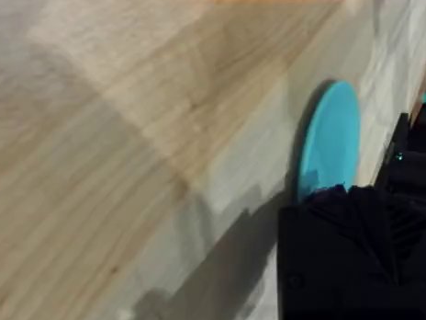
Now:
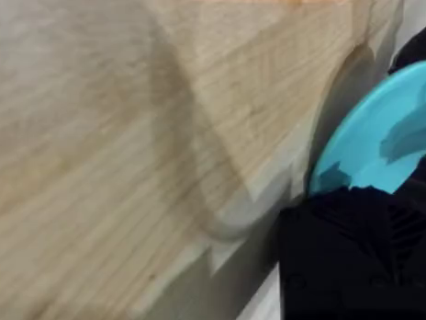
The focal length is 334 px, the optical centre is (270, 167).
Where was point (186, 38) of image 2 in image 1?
[96, 45]
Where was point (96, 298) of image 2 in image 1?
[55, 292]
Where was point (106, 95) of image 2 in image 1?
[18, 107]
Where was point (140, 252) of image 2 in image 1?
[95, 247]
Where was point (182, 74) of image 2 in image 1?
[99, 79]
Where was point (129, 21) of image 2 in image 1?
[28, 38]
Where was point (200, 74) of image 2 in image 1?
[121, 76]
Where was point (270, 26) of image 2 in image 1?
[193, 22]
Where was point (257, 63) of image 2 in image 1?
[187, 59]
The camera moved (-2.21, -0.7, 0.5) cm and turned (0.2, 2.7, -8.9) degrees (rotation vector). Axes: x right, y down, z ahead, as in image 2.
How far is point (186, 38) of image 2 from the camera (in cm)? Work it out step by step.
Same point in image 1: (96, 45)
Lens distortion: small
Corrected for the turn = (96, 45) rotated by (-0.2, -2.7, 8.9) degrees = (97, 16)
Parallax in x = 97 - 186 = -89 px
Pixels from centre = 97 - 270 = -173 px
Depth = (focal length * move right - pixels from centre * move ahead) / parallax = (334 * (-2.21) - (-173) * 0.5) / (-89) = (-738.14 - (-86.5)) / (-89) = -651.64 / (-89) = 7.3 cm
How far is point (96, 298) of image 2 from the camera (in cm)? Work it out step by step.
Same point in image 1: (55, 292)
Lens distortion: small
Corrected for the turn = (55, 292) rotated by (-0.2, -2.7, 8.9) degrees = (14, 260)
Parallax in x = 14 - 96 = -82 px
Pixels from centre = 14 - 270 = -256 px
Depth = (focal length * move right - pixels from centre * move ahead) / parallax = (334 * (-2.21) - (-256) * 0.5) / (-82) = (-738.14 - (-128)) / (-82) = -610.14 / (-82) = 7.4 cm
